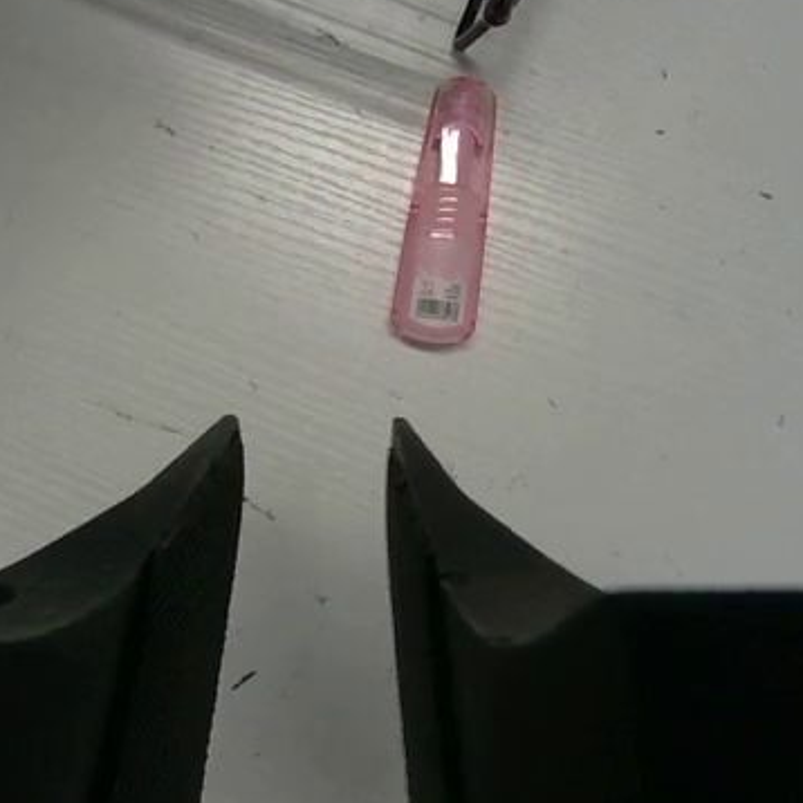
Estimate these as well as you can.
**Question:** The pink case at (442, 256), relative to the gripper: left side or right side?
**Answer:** For the pink case, it's right.

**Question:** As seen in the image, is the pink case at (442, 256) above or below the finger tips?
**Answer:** The pink case at (442, 256) appears above the finger tips in the image.

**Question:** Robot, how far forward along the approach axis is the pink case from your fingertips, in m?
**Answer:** Around 0.111 m forward.

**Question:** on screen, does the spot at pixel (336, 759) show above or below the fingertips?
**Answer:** The spot at pixel (336, 759) appears below the fingertips in the photo.

